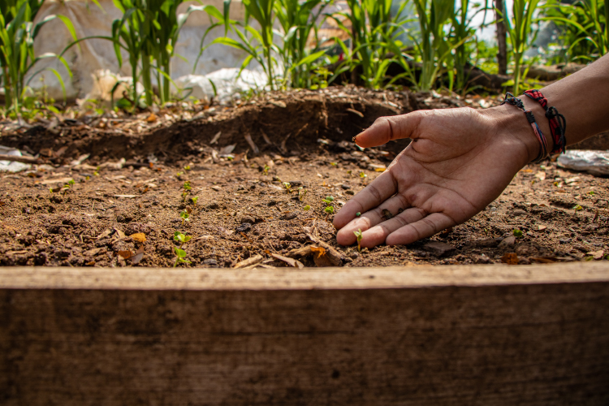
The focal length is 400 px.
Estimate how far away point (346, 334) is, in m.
0.193
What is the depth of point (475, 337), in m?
0.195
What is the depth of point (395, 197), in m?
0.349
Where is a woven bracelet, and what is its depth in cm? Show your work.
Position in the image: (532, 123)
Opposite edges: (508, 92), (547, 156)
Span in pixels = √((547 - 508)² + (156 - 92)²) = 75 px
Real span ≈ 6.2 cm
Depth = focal length · real span / span in pixels = 400 · 6.2 / 75 = 33.1 cm
